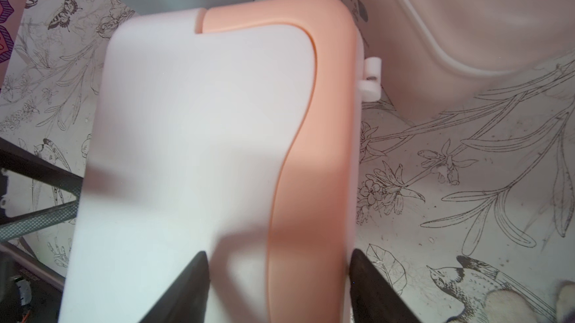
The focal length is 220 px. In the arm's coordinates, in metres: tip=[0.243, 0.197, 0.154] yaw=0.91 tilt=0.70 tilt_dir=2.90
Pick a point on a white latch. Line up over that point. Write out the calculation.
White latch: at (368, 86)
Going straight down, the gripper lands at: (279, 265)
Error right in the picture ≈ 0.040 m
Error up in the picture ≈ 0.073 m
Picture right, in the arm's axes = (cos(yaw), sin(yaw)) = (cos(0.91), sin(0.91)) = (0.614, 0.790)
Picture up, in the arm's axes = (-sin(yaw), cos(yaw)) = (-0.790, 0.614)
Move = error right × picture right + error up × picture up = 0.040 × (0.614, 0.790) + 0.073 × (-0.790, 0.614) = (-0.033, 0.076) m
Goal = tip + move = (0.243, 0.197) + (-0.033, 0.076) = (0.210, 0.273) m
Length of the move = √((-0.033)² + 0.076²) = 0.083 m
Lined up before the move (within 0.02 m)? 0.083 ≥ 0.02, so no
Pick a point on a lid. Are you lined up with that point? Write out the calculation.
Lid: at (502, 5)
Going straight down, the gripper lands at: (279, 265)
Error right in the picture ≈ 0.086 m
Error up in the picture ≈ 0.093 m
Picture right, in the arm's axes = (cos(yaw), sin(yaw)) = (cos(0.91), sin(0.91)) = (0.614, 0.790)
Picture up, in the arm's axes = (-sin(yaw), cos(yaw)) = (-0.790, 0.614)
Move = error right × picture right + error up × picture up = 0.086 × (0.614, 0.790) + 0.093 × (-0.790, 0.614) = (-0.021, 0.125) m
Goal = tip + move = (0.243, 0.197) + (-0.021, 0.125) = (0.222, 0.322) m
Length of the move = √((-0.021)² + 0.125²) = 0.127 m
Lined up (within 0.02 m)? 0.127 ≥ 0.02, so no
